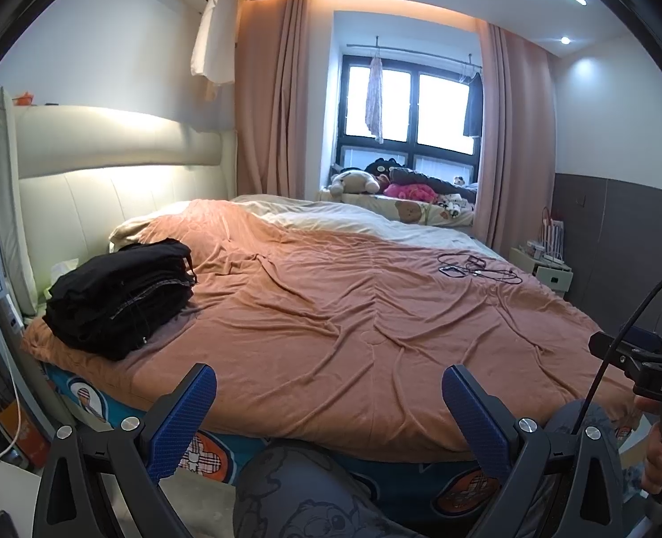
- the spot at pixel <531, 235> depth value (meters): 1.6
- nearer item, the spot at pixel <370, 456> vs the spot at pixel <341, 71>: spot at pixel <370, 456>
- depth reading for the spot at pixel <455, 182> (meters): 2.4
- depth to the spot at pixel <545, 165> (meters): 1.4
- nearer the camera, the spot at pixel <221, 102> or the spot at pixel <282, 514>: spot at pixel <282, 514>
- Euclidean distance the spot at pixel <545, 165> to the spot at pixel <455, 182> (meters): 1.0
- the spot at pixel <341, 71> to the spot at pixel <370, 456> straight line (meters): 2.8
